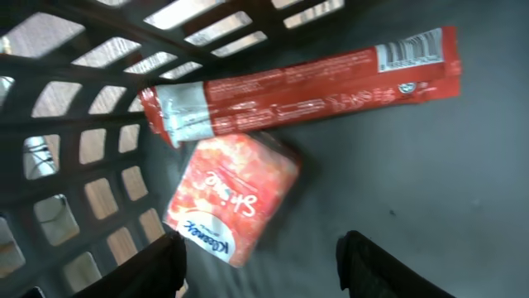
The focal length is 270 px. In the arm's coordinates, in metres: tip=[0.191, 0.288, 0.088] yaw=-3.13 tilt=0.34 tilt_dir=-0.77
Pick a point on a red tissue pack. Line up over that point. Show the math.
Red tissue pack: pixel (235, 194)
Where the gripper would land: (285, 195)
Error right in the picture ≈ -0.026 m
Error up in the picture ≈ -0.002 m
Picture right, in the arm's axes = (cos(yaw), sin(yaw)) = (cos(-3.13), sin(-3.13)) = (-1.000, -0.012)
Picture up, in the arm's axes = (-sin(yaw), cos(yaw)) = (0.012, -1.000)
Move = error right × picture right + error up × picture up = -0.026 × (-1.000, -0.012) + (-0.002) × (0.012, -1.000) = (0.026, 0.002) m
Target = tip + move = (0.191, 0.288) + (0.026, 0.002) = (0.217, 0.290) m
Distance to move = √(0.026² + 0.002²) = 0.026 m
Lined up before the move (within 0.02 m)? 0.026 ≥ 0.02, so no
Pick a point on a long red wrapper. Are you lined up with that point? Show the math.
Long red wrapper: pixel (306, 79)
Where the gripper would land: (285, 195)
Error right in the picture ≈ 0.009 m
Error up in the picture ≈ 0.059 m
Picture right, in the arm's axes = (cos(yaw), sin(yaw)) = (cos(-3.13), sin(-3.13)) = (-1.000, -0.012)
Picture up, in the arm's axes = (-sin(yaw), cos(yaw)) = (0.012, -1.000)
Move = error right × picture right + error up × picture up = 0.009 × (-1.000, -0.012) + 0.059 × (0.012, -1.000) = (-0.008, -0.059) m
Target = tip + move = (0.191, 0.288) + (-0.008, -0.059) = (0.183, 0.229) m
Distance to move = √((-0.008)² + (-0.059)²) = 0.060 m
Lined up (within 0.02 m)? 0.060 ≥ 0.02, so no
